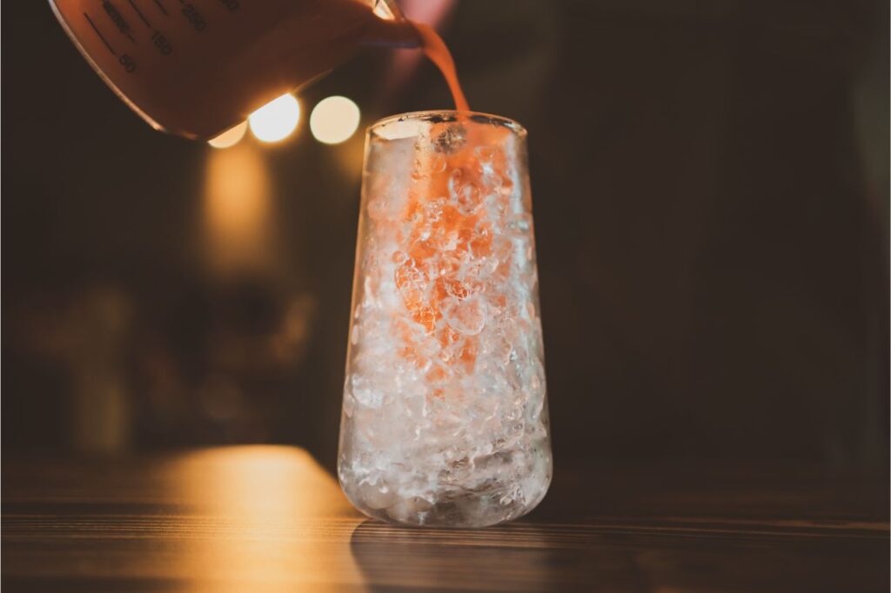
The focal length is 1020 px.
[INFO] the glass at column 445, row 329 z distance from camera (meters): 0.35
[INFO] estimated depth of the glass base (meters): 0.35
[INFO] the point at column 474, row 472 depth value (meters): 0.35
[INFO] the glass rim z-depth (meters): 0.36
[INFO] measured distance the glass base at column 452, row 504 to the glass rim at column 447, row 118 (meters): 0.14
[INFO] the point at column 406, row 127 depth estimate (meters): 0.37
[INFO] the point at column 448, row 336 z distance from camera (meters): 0.35
